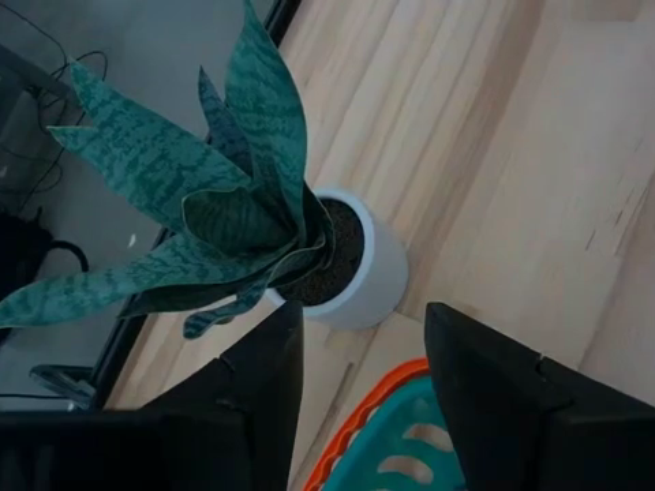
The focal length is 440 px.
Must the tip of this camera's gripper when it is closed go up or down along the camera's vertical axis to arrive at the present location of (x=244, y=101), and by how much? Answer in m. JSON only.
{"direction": "up", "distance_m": 0.091}

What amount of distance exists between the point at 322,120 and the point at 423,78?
0.344ft

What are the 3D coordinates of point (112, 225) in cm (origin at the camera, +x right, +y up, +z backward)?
(-96.1, 8.8, -196.2)

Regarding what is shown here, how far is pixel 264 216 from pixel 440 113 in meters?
0.215

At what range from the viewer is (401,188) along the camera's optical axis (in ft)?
1.241

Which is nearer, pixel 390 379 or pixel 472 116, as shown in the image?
pixel 390 379

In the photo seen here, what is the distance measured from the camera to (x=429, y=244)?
35.1 centimetres

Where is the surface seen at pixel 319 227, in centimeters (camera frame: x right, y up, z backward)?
(-0.4, 1.1, -26.2)

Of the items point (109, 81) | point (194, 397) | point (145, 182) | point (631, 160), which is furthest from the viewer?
point (109, 81)

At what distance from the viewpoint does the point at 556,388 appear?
6.4 cm

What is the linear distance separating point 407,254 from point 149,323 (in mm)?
291

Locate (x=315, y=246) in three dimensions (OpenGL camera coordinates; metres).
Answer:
(-0.007, 0.000, -0.260)

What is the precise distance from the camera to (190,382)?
2.60 inches

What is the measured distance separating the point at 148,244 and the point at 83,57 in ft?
5.248

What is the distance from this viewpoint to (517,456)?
66mm

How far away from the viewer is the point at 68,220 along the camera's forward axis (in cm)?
213.8

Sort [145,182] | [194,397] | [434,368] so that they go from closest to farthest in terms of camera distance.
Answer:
[194,397], [434,368], [145,182]

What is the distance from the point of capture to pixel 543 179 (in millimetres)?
325

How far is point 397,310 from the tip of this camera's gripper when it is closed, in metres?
0.243

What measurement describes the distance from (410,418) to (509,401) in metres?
0.201

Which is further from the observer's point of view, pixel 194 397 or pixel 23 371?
pixel 23 371

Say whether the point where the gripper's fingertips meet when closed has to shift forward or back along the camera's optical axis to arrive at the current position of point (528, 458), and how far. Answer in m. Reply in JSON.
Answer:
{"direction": "back", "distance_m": 0.046}

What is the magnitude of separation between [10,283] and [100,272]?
232.6 centimetres

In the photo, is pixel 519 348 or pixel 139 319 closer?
pixel 519 348

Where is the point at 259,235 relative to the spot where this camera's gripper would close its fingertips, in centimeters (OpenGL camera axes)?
(-4.7, 2.6, -13.6)

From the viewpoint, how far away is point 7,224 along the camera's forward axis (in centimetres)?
203.1

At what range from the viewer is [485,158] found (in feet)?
1.153
